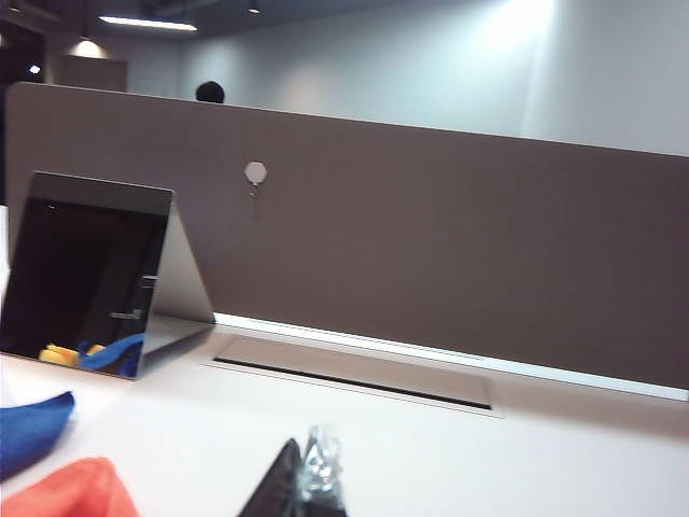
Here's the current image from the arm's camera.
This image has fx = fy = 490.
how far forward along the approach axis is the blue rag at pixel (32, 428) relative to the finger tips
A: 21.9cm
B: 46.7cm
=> A
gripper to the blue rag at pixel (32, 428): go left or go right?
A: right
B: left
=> B
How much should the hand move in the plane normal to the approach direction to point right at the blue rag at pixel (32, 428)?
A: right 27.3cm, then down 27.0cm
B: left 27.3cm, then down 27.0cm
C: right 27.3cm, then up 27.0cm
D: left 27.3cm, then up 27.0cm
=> B
